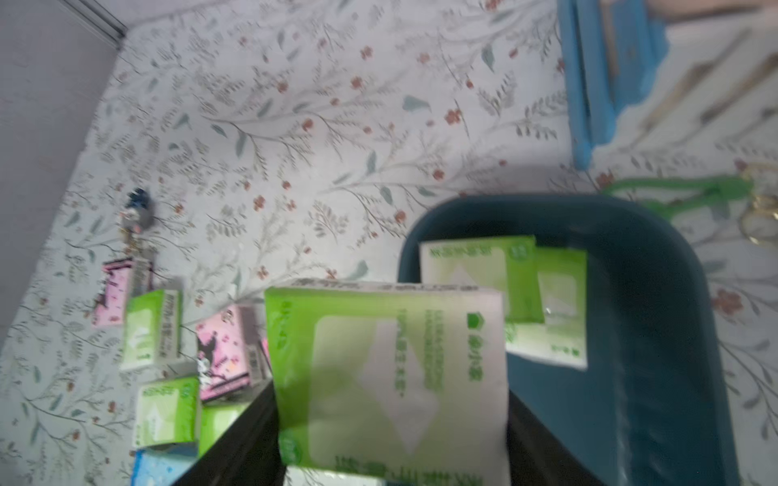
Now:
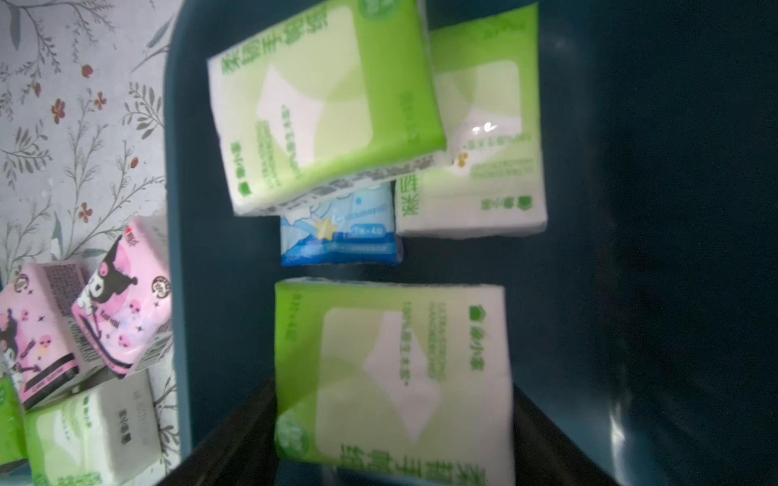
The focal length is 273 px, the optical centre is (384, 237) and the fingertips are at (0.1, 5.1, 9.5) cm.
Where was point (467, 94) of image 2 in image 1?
[547, 287]
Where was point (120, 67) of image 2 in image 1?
[310, 189]
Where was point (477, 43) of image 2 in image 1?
[554, 262]
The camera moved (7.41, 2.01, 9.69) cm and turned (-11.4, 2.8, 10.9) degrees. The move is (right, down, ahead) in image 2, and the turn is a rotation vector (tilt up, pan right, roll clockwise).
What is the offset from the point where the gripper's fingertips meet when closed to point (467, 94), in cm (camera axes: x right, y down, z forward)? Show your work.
Match in image 1: (547, 287)
Lens distortion: small, but non-square pixels can throw off triangulation
Depth by eye ~ 9.3 cm
Right of the camera ~ 2.8 cm
Down from the camera ~ -4.6 cm
From the fingertips = (right, down, depth) - fingertips = (2.8, -4.6, 9.3) - (0.1, 5.1, 9.5) = (2.7, -9.7, -0.2) cm
Is that point where the fingertips would close? no
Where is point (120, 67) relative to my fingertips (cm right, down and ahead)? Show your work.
Match in image 1: (310, 189)
Lens distortion: small
With the camera's turn undone = (310, 189) rotated by (11.4, -2.8, -10.9) degrees = (278, 147)
Parallax in x = 278 - 120 = 158 px
Pixels from centre = 278 - 384 = -106 px
Depth = (focal length * move right - pixels from centre * move ahead) / parallax = (273 * 7.41 - (-106) * 9.69) / 158 = (2022.93 - (-1027.14)) / 158 = 3050.07 / 158 = 19.3 cm
Right of the camera ~ -18.8 cm
Down from the camera ~ -11.3 cm
From the fingertips = (right, down, depth) - fingertips = (-18.8, -11.3, 19.3) - (0.1, 5.1, 9.5) = (-18.9, -16.4, 9.8) cm
Is that point where the fingertips would close? no
